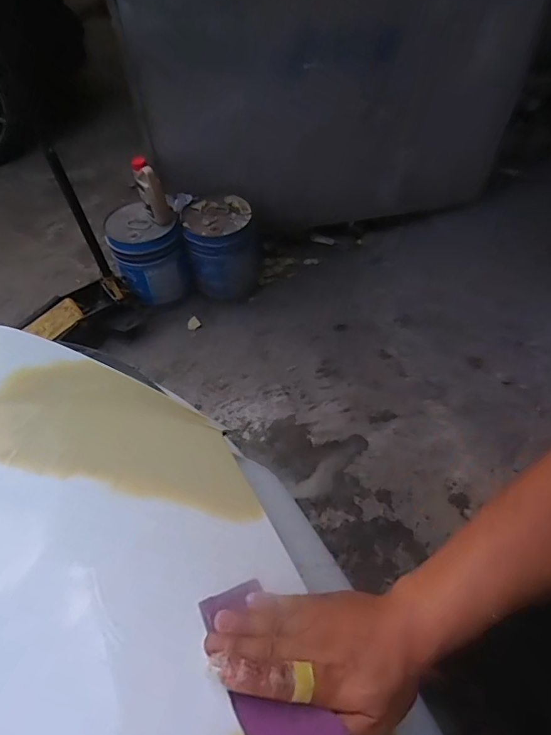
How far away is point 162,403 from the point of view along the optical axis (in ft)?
1.878

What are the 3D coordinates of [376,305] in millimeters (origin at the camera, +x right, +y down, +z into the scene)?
(466, -290, 1970)

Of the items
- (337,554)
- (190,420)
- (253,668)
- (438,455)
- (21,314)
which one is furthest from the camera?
(21,314)

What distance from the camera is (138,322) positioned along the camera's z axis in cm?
169.8

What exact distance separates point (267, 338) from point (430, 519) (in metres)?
0.865

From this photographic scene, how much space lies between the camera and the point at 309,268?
2016 mm

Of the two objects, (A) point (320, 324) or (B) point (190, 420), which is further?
(A) point (320, 324)

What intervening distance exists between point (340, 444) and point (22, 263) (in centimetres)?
184.4

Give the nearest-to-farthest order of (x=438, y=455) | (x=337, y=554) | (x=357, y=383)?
(x=337, y=554), (x=438, y=455), (x=357, y=383)

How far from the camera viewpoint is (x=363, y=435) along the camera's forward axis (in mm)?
1468

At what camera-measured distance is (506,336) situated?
1641 millimetres

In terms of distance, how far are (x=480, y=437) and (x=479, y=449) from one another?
0.040 meters

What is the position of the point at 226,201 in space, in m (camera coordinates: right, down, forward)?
(-0.187, -0.641, 1.650)

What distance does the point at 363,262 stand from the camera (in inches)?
79.06

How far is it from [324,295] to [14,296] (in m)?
1.497

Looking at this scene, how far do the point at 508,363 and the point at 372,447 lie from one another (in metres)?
0.601

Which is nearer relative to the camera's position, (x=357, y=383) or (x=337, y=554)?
(x=337, y=554)

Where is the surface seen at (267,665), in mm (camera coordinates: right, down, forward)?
(-6, 220, 332)

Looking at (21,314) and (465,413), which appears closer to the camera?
(465,413)

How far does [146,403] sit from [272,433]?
0.945 metres

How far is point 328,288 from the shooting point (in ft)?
6.412

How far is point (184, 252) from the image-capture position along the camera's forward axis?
164.0 cm

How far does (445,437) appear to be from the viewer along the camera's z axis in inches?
57.60
